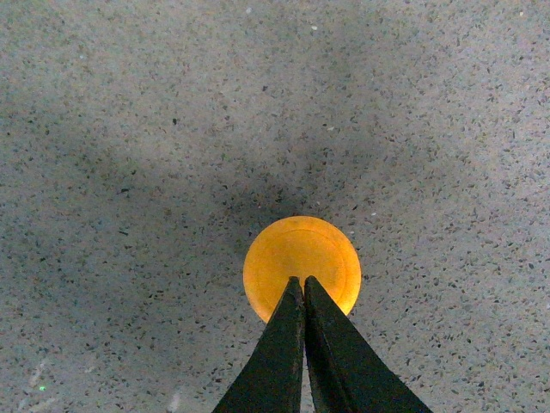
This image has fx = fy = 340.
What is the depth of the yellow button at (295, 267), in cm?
10.2
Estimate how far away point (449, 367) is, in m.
0.160
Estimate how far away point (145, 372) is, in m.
0.164
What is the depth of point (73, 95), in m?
0.197
